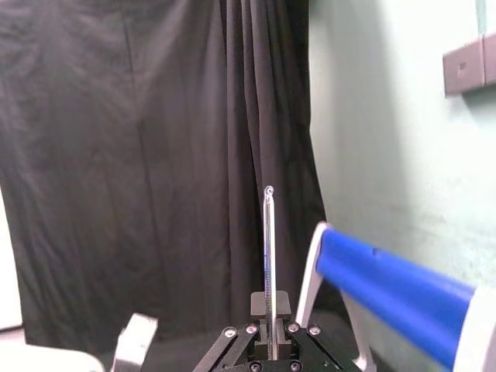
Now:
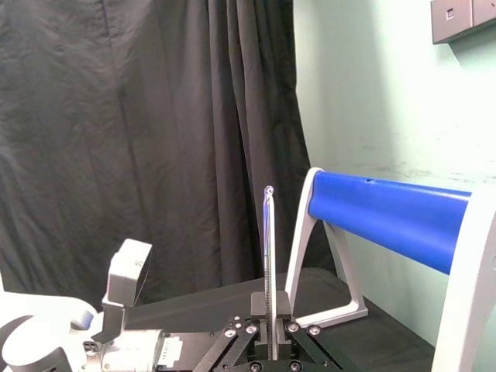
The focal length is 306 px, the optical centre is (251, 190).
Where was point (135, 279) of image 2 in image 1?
[140, 363]
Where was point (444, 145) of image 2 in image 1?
[458, 194]
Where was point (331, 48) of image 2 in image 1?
[345, 87]
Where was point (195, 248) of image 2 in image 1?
[206, 280]
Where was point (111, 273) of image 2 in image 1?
[117, 358]
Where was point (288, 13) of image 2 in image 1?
[303, 55]
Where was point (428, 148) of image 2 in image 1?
[442, 195]
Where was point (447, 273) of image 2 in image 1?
[453, 371]
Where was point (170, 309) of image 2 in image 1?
[176, 352]
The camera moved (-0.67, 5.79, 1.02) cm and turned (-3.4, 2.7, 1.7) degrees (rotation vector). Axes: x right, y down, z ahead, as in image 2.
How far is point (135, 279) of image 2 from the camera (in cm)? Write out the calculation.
Match in image 1: (140, 363)
Lens distortion: small
Without the rotation = (140, 363) rotated by (3.4, -2.7, -1.7) degrees = (132, 346)
Shift in y = 346 - 279 = 67 px
Pixels from centre = 346 - 190 = 156 px
Depth = (focal length × move down - pixels from centre × move ahead) / shift = (306 × 5.79 - 156 × 1.02) / 67 = (1771.74 - 159.12) / 67 = 1612.62 / 67 = 24.1 cm
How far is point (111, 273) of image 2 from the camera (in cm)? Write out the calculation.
Match in image 1: (117, 358)
Lens distortion: small
Without the rotation = (117, 358) rotated by (3.4, -2.7, -1.7) degrees = (109, 342)
Shift in y = 342 - 273 = 69 px
Pixels from centre = 342 - 190 = 152 px
Depth = (focal length × move down - pixels from centre × move ahead) / shift = (306 × 5.79 - 152 × 1.02) / 69 = (1771.74 - 155.04) / 69 = 1616.7 / 69 = 23.4 cm
